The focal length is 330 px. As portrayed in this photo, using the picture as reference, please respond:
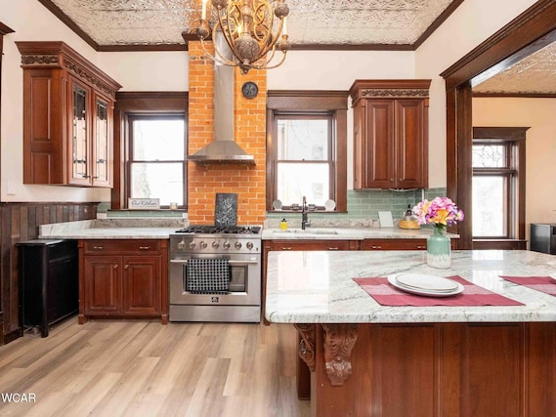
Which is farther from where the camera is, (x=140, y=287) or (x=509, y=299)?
(x=140, y=287)

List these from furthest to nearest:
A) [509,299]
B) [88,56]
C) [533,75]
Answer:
[533,75] > [88,56] > [509,299]

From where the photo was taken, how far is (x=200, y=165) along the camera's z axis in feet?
13.3

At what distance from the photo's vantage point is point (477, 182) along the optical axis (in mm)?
5676

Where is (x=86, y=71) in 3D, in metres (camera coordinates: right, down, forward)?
(-1.99, -1.42, 3.43)

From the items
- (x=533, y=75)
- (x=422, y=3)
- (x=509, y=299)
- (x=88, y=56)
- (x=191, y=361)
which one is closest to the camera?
(x=509, y=299)

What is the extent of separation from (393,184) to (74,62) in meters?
3.55

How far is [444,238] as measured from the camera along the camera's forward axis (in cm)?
173

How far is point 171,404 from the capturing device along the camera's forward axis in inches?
81.1

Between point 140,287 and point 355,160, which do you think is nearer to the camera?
point 140,287

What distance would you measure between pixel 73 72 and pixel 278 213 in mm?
2639

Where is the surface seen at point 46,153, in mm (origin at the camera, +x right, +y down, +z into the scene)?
(-2206, -521, 3135)

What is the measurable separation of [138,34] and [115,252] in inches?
101

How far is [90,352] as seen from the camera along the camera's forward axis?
2.76 metres

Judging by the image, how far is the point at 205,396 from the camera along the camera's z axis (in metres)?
2.15

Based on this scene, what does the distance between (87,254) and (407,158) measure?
11.9 feet

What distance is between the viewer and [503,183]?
5.60m

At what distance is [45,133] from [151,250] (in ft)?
4.90

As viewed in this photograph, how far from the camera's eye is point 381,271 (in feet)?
5.60

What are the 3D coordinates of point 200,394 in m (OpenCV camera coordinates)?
(-0.51, 1.22, 2.18)

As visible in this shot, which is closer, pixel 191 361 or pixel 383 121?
pixel 191 361

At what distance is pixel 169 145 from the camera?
4368 mm

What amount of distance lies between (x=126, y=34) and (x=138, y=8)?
63 centimetres
